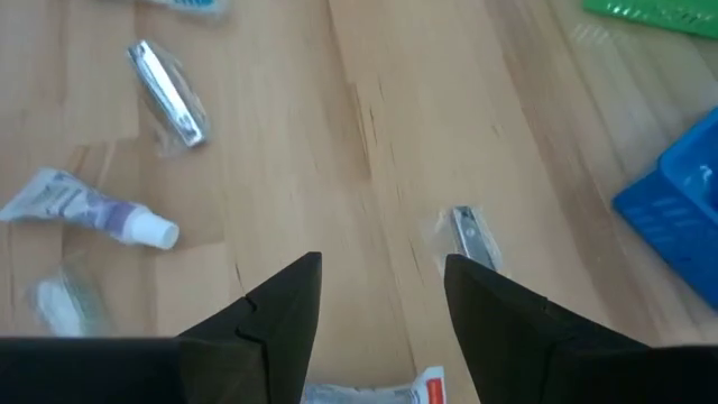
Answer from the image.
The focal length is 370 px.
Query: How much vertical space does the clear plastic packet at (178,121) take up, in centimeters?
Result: 1.5 centimeters
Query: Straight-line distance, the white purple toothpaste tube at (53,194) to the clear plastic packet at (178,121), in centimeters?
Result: 7.7 centimeters
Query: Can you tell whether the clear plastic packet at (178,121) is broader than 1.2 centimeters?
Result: yes
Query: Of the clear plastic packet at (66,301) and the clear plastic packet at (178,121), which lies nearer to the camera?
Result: the clear plastic packet at (66,301)
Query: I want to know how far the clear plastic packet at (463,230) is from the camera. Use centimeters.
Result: 21.1 centimeters
